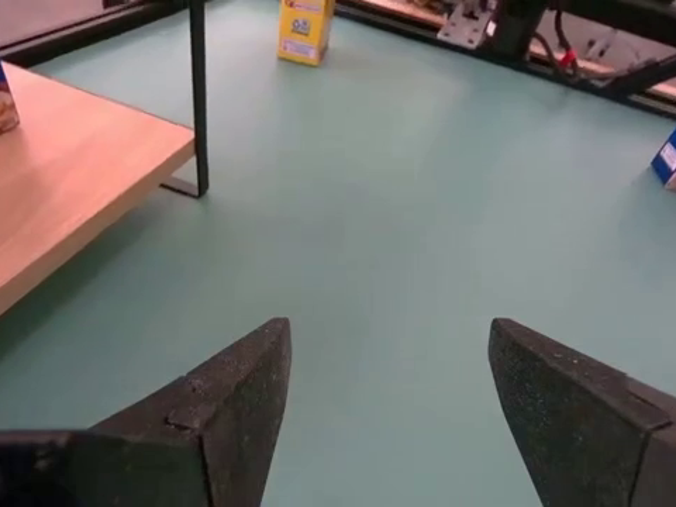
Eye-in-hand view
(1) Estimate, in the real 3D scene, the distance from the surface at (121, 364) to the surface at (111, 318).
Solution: 0.027 metres.
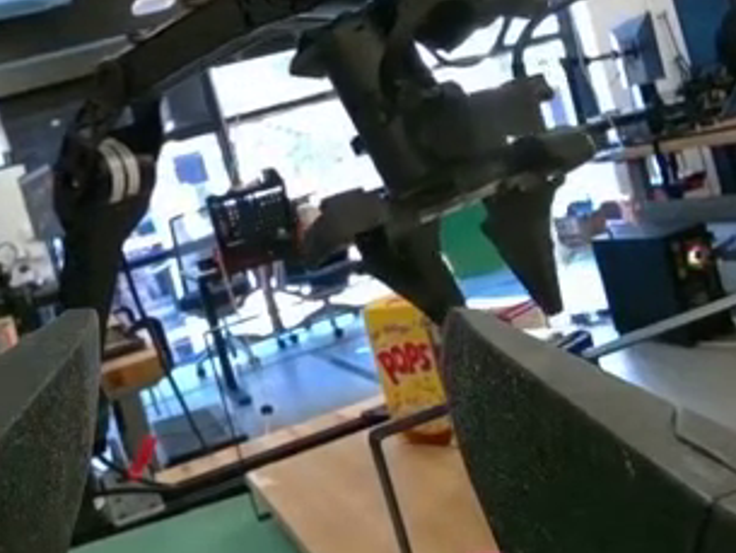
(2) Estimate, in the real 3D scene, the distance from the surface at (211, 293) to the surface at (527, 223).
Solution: 3.633 metres.
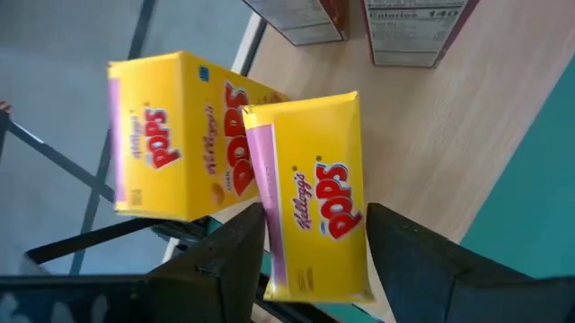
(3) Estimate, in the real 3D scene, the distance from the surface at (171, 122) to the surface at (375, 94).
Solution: 0.145 metres.
